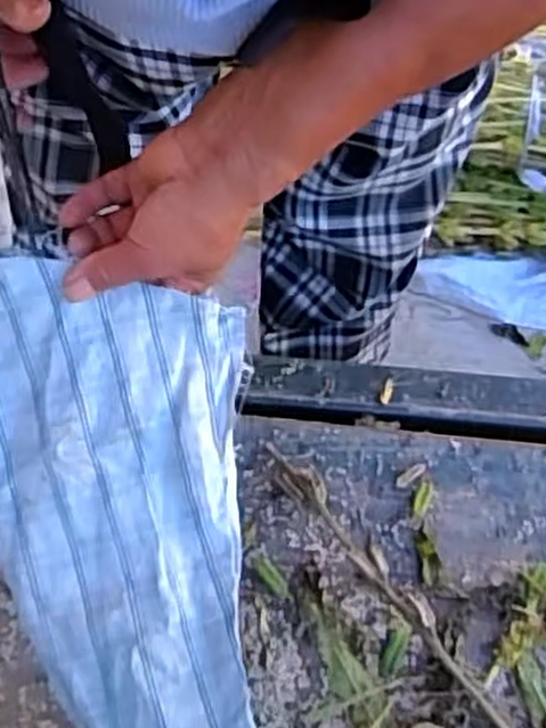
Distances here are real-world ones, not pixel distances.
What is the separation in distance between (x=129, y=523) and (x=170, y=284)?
0.418ft

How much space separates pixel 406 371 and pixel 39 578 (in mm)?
285

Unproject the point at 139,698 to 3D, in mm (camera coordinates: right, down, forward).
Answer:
(-65, 163, 434)

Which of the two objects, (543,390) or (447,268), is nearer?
(543,390)

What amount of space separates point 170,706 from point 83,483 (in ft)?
0.388

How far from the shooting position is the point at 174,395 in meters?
0.471

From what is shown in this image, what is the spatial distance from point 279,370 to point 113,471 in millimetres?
183

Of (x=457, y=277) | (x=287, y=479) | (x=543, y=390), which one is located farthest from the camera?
(x=457, y=277)

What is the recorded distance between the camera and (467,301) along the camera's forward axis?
1.197 metres

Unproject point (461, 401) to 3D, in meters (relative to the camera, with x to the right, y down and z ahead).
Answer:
(0.128, 0.025, 0.602)

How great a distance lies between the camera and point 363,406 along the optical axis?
601 millimetres

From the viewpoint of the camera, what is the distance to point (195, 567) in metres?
0.467

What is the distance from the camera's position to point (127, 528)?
1.512ft

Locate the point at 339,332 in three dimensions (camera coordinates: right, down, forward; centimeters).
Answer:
(6.5, -3.2, 86.9)

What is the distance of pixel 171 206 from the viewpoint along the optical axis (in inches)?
16.47

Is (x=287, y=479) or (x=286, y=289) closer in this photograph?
(x=287, y=479)

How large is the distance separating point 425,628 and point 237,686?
0.369ft

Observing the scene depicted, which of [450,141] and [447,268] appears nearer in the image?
[450,141]

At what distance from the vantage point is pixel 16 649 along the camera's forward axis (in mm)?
517

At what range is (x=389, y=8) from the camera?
0.351 metres

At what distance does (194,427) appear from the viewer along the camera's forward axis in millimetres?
469

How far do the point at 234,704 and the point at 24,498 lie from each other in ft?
0.490

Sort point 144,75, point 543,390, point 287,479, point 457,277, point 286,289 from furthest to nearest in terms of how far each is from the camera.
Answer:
point 457,277, point 286,289, point 543,390, point 287,479, point 144,75
